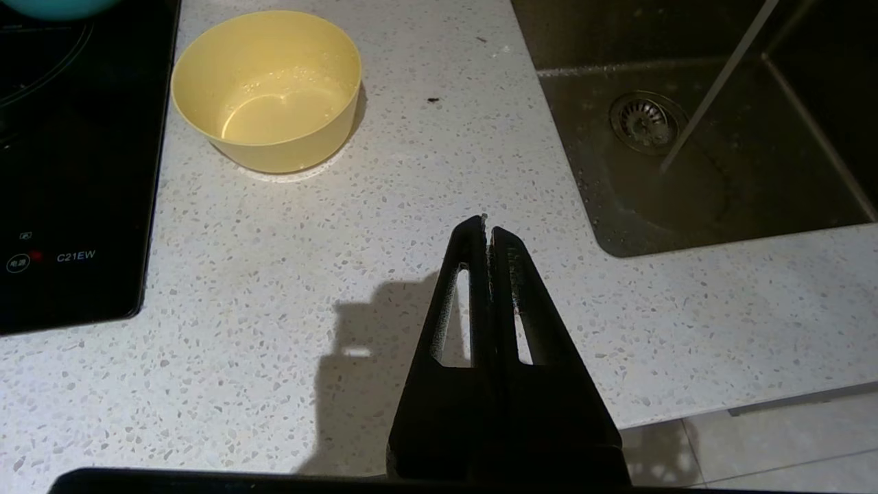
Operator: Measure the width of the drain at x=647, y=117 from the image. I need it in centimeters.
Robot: The drain at x=647, y=117: about 10.0 centimeters.
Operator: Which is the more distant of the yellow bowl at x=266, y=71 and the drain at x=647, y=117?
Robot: It's the drain.
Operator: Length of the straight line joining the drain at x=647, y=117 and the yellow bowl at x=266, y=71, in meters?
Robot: ~0.522 meters
